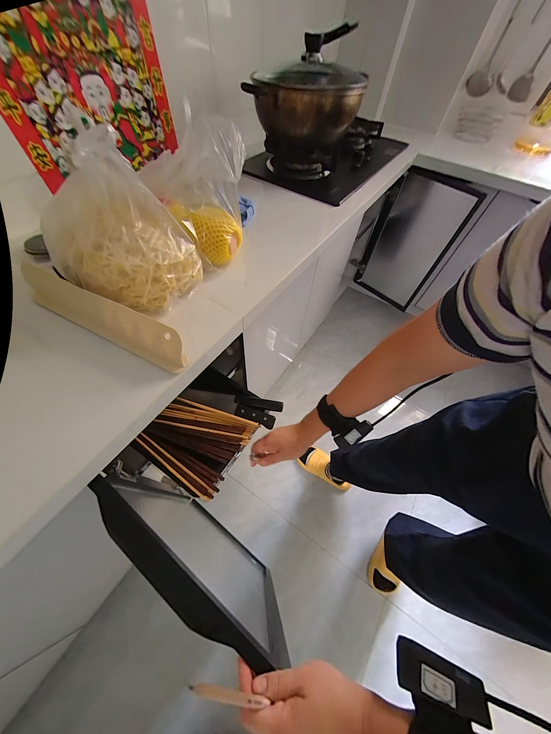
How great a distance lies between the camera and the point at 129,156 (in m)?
0.650

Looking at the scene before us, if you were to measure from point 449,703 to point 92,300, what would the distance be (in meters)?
0.624

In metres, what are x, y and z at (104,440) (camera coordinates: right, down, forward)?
(-0.259, 0.111, 0.360)

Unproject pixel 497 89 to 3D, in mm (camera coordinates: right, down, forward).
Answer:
(1028, -1285, 1102)

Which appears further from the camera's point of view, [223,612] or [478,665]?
[478,665]

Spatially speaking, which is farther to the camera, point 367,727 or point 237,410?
point 237,410

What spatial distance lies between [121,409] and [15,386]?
239 mm

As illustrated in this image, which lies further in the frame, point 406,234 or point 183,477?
point 406,234

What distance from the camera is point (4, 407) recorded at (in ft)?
1.370

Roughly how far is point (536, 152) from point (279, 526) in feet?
6.662

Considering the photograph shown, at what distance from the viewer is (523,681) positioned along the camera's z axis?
0.760 meters

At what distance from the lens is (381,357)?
0.363m

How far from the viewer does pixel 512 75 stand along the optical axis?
1064 millimetres

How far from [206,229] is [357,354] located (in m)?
1.223

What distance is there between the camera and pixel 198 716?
2.252ft

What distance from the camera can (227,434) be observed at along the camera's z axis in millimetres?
543

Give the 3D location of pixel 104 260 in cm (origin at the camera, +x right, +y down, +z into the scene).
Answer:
(-26.0, -16.2, 36.1)

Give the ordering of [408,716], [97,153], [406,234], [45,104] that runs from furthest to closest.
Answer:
[406,234], [45,104], [97,153], [408,716]

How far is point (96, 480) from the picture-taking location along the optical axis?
338 millimetres

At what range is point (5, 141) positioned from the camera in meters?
0.475

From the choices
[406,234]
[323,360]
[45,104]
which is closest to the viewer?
[45,104]

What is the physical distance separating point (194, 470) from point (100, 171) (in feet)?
1.723

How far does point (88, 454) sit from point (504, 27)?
80.40 inches
